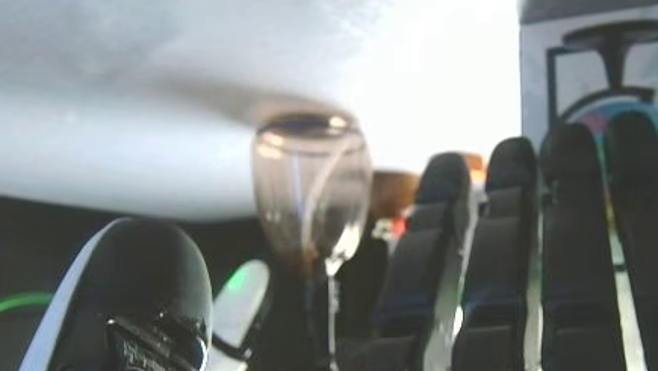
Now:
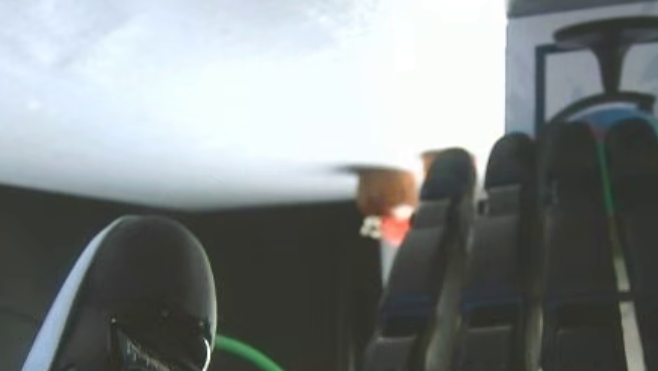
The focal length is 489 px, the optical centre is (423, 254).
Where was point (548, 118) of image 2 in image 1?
[559, 113]
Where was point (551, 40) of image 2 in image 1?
[560, 42]
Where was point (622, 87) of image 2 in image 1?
[625, 82]
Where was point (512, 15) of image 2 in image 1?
[524, 22]
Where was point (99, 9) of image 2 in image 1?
[152, 25]
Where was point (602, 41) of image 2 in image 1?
[606, 43]
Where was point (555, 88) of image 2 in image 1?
[565, 85]
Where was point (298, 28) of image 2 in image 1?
[331, 38]
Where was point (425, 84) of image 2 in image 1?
[442, 87]
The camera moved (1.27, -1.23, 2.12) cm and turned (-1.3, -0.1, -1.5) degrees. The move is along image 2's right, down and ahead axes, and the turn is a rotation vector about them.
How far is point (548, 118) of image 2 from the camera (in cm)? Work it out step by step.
In image 1: (559, 113)
Lens distortion: small
With the camera's turn undone = (559, 113) rotated by (1.3, 0.1, 1.5) degrees = (565, 104)
Parallax in x = 565 - 548 = 17 px
Pixels from centre = 565 - 423 = 142 px
Depth = (focal length * move right - pixels from centre * move ahead) / parallax = (489 * 1.27 - 142 * 2.12) / 17 = (621.03 - 301.04) / 17 = 319.99 / 17 = 18.8 cm
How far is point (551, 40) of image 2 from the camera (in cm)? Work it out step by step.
In image 1: (560, 42)
Lens distortion: small
With the camera's turn undone = (560, 42) rotated by (1.3, 0.1, 1.5) degrees = (568, 32)
Parallax in x = 568 - 551 = 17 px
Pixels from centre = 568 - 423 = 145 px
Depth = (focal length * move right - pixels from centre * move ahead) / parallax = (489 * 1.27 - 145 * 2.12) / 17 = (621.03 - 307.4) / 17 = 313.63 / 17 = 18.4 cm
